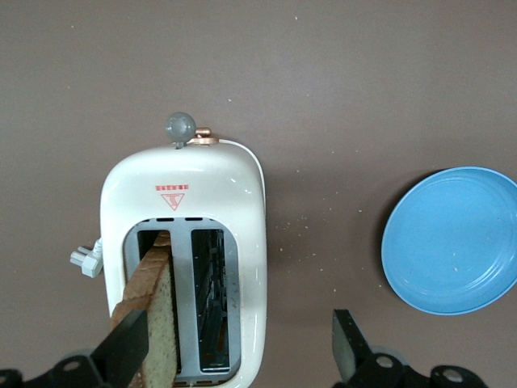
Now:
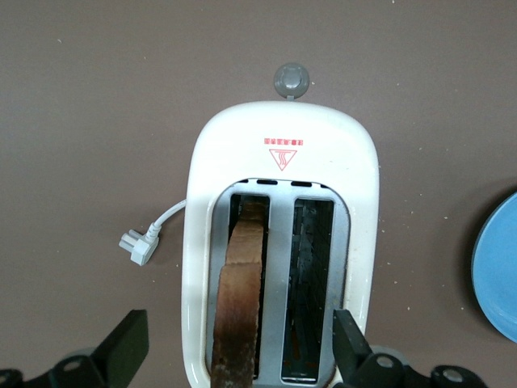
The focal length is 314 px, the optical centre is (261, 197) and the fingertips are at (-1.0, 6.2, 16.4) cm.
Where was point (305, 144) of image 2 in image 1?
[190, 187]
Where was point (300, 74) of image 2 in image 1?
[185, 122]
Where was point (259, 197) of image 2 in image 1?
[162, 231]
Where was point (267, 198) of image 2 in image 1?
[168, 232]
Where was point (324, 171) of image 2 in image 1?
[209, 208]
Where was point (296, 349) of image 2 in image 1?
[221, 342]
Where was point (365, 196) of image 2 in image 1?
[247, 224]
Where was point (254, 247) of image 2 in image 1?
[148, 281]
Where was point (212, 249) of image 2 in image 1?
[127, 277]
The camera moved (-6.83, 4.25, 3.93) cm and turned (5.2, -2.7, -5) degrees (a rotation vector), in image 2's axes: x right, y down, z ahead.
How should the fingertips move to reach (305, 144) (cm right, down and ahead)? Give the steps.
Same point in image 1: (190, 187)
Lens distortion: small
With the camera's turn undone = (190, 187) rotated by (-5.2, 2.7, 5) degrees = (205, 210)
Disparity in x = 205 - 305 = -100 px
Pixels from centre = 205 - 261 = -56 px
Depth = (focal length * move right - pixels from centre * move ahead) / disparity = (314 * (-6.83) - (-56) * 3.93) / (-100) = (-2144.62 - (-220.08)) / (-100) = -1924.54 / (-100) = 19.2 cm
Right of the camera = (x - centre x) * depth / focal length = (305 - 261) * 19.2 / 314 = 2.7 cm
Down from the camera = (y - centre y) * depth / focal length = (144 - 197) * 19.2 / 314 = -3.2 cm
From the fingertips = (right, down, depth) - fingertips = (2.7, -3.2, 19.2) - (-1.0, 6.2, 16.4) = (3.7, -9.4, 2.8) cm
Between the fingers? no
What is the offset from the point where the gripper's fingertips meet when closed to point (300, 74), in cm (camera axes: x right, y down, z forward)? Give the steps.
Same point in image 1: (185, 122)
Lens distortion: small
With the camera's turn undone = (185, 122) rotated by (-5.2, 2.7, 5) degrees = (207, 147)
Disparity in x = 207 - 300 = -93 px
Pixels from centre = 207 - 261 = -54 px
Depth = (focal length * move right - pixels from centre * move ahead) / disparity = (314 * (-6.83) - (-54) * 3.93) / (-93) = (-2144.62 - (-212.22)) / (-93) = -1932.4 / (-93) = 20.8 cm
Right of the camera = (x - centre x) * depth / focal length = (300 - 261) * 20.8 / 314 = 2.6 cm
Down from the camera = (y - centre y) * depth / focal length = (74 - 197) * 20.8 / 314 = -8.1 cm
From the fingertips = (right, down, depth) - fingertips = (2.6, -8.1, 20.8) - (-1.0, 6.2, 16.4) = (3.6, -14.3, 4.4) cm
Between the fingers? no
